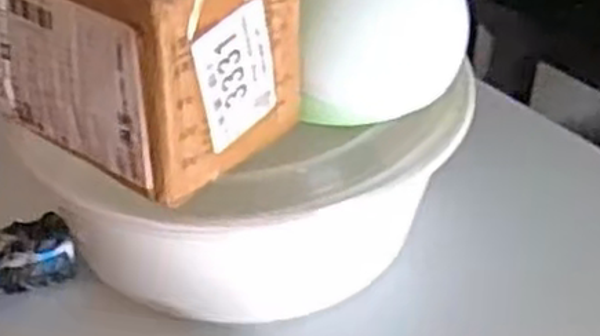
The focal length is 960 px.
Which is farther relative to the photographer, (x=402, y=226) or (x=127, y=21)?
(x=402, y=226)

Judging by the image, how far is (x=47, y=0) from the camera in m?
0.39

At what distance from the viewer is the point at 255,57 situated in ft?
1.32

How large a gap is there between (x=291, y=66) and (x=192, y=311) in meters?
0.14

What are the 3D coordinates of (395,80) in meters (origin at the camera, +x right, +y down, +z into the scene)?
(0.045, -0.042, 0.460)

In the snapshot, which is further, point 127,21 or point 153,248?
point 153,248

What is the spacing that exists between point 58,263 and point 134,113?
14.0 centimetres

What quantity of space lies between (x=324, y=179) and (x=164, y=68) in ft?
0.40

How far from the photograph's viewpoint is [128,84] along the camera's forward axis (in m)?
0.38

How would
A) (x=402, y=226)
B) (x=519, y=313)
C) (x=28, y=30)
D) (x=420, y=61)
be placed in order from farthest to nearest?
(x=519, y=313)
(x=402, y=226)
(x=420, y=61)
(x=28, y=30)

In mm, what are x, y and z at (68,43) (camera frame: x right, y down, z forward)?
(-95, -51, 389)

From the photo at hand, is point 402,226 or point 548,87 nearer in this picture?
point 402,226

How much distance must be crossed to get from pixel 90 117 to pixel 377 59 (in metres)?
0.14

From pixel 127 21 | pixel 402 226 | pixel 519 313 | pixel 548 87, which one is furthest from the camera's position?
pixel 548 87

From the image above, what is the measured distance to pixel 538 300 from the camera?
0.65m

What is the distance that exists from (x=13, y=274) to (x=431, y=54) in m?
0.23

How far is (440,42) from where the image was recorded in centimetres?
46.0

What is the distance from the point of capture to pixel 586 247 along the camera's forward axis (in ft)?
2.06

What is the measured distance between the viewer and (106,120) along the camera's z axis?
39.3 centimetres

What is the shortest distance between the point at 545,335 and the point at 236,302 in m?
0.25

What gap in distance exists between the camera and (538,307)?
648 mm

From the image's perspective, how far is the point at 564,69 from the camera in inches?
41.48

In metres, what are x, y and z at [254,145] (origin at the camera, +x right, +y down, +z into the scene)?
(-0.020, -0.010, 0.427)
